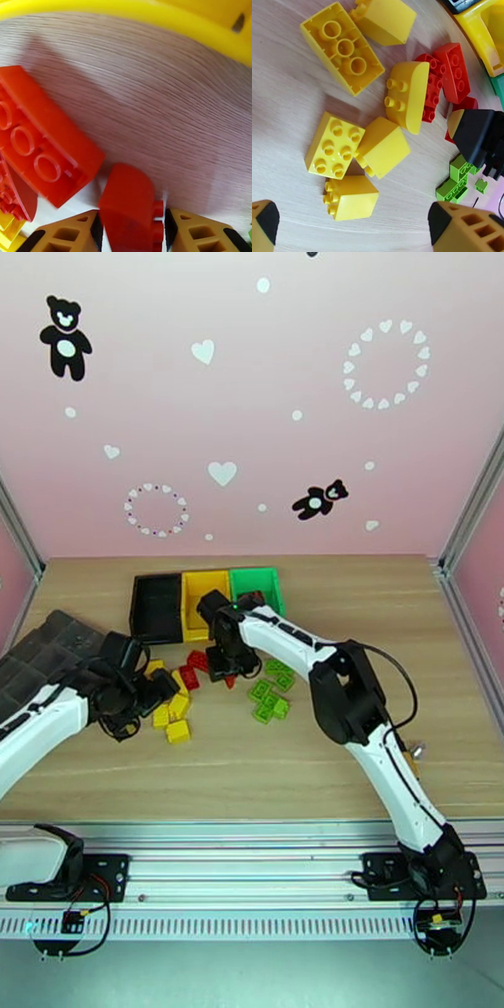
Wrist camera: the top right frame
The TCP must translate sideways to align with the yellow bricks at (x=335, y=149), by 0.6 inches to the left.
The along-axis distance from the fingertips to the yellow bricks at (x=335, y=149) works out to 2.1 inches.
